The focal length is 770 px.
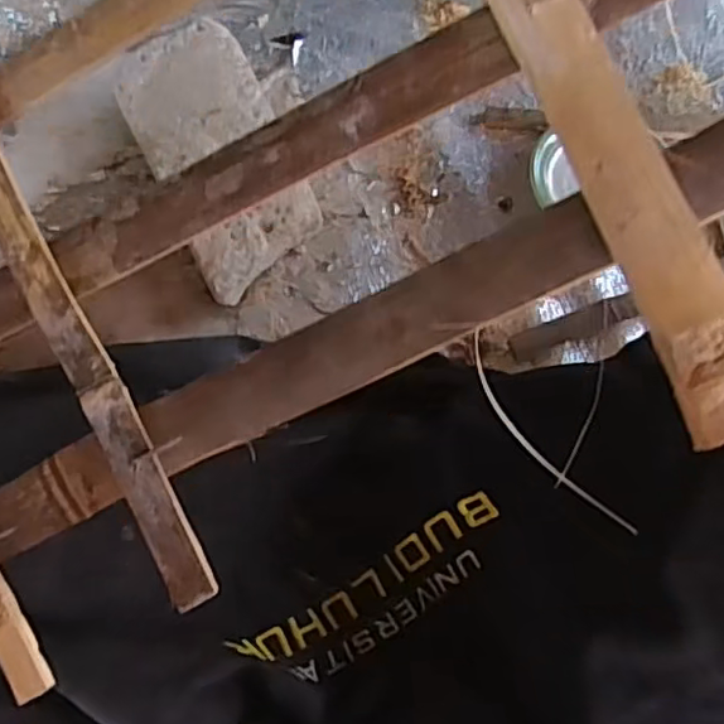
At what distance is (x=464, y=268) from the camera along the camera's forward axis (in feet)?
0.83

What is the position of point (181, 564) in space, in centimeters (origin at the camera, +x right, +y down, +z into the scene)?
(-6.3, 7.0, 26.1)

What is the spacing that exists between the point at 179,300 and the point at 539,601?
399mm

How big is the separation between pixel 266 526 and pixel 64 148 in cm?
42.7

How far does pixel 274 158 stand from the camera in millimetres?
265

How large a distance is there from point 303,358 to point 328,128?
0.08m

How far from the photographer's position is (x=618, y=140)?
23.6 centimetres

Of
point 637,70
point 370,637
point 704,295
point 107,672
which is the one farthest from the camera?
point 637,70

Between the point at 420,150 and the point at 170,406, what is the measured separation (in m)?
0.52

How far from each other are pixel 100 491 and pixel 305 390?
0.09 metres

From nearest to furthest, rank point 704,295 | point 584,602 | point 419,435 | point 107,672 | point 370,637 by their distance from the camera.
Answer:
point 704,295 < point 107,672 < point 584,602 < point 370,637 < point 419,435

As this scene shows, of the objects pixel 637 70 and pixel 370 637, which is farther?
pixel 637 70

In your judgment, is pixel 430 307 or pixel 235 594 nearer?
pixel 430 307

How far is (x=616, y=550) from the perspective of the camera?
442 mm

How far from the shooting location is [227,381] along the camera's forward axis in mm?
270

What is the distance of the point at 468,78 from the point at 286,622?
1.192 feet

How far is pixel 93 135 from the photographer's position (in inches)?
28.01

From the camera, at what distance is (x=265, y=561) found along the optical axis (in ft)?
1.62

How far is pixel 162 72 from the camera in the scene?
62.2 cm

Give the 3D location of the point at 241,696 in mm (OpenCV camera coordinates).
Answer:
(-69, 190, 430)

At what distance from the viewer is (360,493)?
564mm

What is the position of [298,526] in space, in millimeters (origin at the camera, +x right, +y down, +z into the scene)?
(-48, 121, 560)

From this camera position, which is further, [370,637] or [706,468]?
[370,637]
